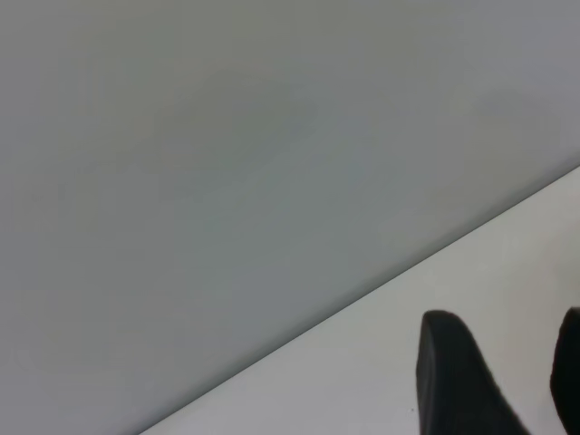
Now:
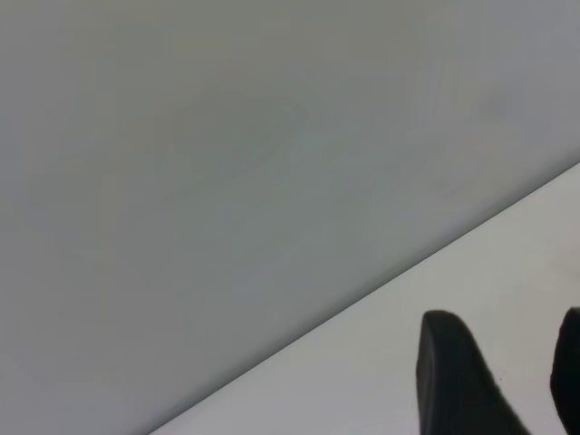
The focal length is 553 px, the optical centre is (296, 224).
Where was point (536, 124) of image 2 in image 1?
[537, 128]
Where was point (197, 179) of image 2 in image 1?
[200, 177]
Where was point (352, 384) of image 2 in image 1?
[351, 383]
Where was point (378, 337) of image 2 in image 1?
[376, 337]
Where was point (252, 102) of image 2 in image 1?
[257, 101]
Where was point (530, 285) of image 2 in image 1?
[528, 287]
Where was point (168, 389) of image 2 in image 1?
[166, 385]
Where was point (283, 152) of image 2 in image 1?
[286, 151]
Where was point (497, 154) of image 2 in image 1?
[497, 157]
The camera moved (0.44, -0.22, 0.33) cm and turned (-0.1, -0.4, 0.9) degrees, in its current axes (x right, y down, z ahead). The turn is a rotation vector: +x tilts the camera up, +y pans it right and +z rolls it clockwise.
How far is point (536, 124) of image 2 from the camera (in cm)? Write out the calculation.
In image 1: (537, 128)
Lens distortion: small
Without the rotation = (537, 128) rotated by (0.1, 0.4, -0.9) degrees = (540, 123)
Shift in x = 540 - 536 = 4 px, too small to triangulate
Estimated depth ≈ 53.2 cm
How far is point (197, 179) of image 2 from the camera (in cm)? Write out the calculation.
In image 1: (200, 177)
Lens distortion: small
Without the rotation = (200, 177) rotated by (0.1, 0.4, -0.9) degrees = (203, 178)
Shift in x = 203 - 197 = 6 px, too small to triangulate
Estimated depth ≈ 41.6 cm
